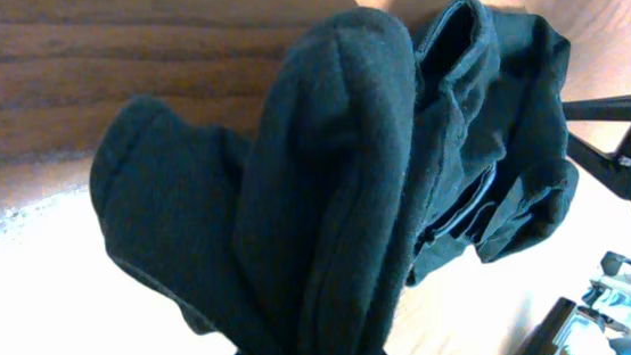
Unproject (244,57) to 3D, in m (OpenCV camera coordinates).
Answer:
(-0.025, -0.042, 0.127)

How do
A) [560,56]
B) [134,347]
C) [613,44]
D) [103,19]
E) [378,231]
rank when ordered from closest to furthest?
[378,231] < [103,19] < [134,347] < [560,56] < [613,44]

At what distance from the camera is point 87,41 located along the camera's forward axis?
9.5cm

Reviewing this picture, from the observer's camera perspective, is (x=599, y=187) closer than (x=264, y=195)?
No

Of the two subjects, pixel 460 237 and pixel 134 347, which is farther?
pixel 460 237

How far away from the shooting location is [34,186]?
9.5 centimetres

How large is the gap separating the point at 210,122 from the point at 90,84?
0.037m

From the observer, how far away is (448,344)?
1.044 ft

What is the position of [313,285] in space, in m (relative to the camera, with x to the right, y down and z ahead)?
(0.000, 0.022, 0.076)

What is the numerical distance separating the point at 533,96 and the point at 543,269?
0.330 metres

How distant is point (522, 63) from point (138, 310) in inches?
10.04

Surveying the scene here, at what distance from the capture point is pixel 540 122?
217 mm

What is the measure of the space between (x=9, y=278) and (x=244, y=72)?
0.092 m

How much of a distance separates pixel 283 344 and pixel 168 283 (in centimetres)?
2.8

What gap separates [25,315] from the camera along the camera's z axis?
10.1cm

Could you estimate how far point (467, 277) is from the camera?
31.2 centimetres

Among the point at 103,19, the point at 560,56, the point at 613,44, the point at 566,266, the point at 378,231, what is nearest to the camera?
the point at 378,231

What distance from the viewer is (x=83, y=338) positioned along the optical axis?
0.372ft

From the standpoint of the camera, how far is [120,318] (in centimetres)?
12.0

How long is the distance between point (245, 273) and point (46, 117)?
6.8 cm

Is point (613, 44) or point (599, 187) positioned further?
point (599, 187)

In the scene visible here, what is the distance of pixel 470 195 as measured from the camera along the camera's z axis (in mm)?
202

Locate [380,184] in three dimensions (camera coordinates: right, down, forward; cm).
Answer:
(1.3, 0.1, 7.6)
